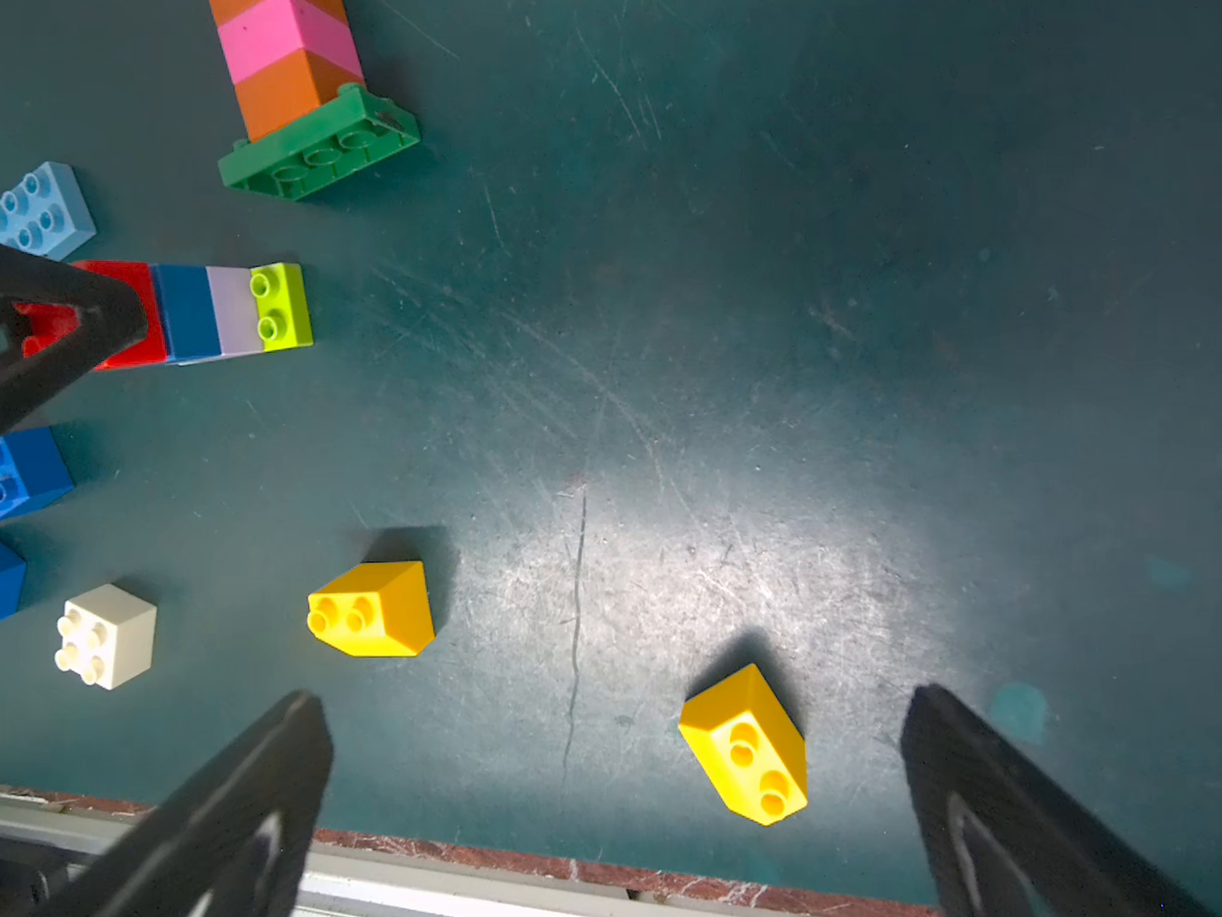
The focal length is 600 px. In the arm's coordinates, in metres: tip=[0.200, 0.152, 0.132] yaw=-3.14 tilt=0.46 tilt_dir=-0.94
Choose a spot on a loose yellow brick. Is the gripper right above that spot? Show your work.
Loose yellow brick: at (748, 744)
Spot straight below the gripper: (702, 510)
Gap right in the image: about 0.019 m
Gap up in the image: about -0.060 m
Image right, in the arm's axes = (cos(yaw), sin(yaw)) = (cos(-3.14), sin(-3.14)) = (-1.000, -0.002)
Image up, in the arm's axes = (-sin(yaw), cos(yaw)) = (0.002, -1.000)
Move = gap right * image right + gap up * image up = 0.019 * (-1.000, -0.002) + (-0.060) * (0.002, -1.000) = (-0.019, 0.060) m
Target = tip + move = (0.200, 0.152) + (-0.019, 0.060) = (0.181, 0.212) m
Distance to move = sqrt((-0.019)^2 + 0.060^2) = 0.063 m
Lined up (within 0.02 m)? 0.063 >= 0.02, so no
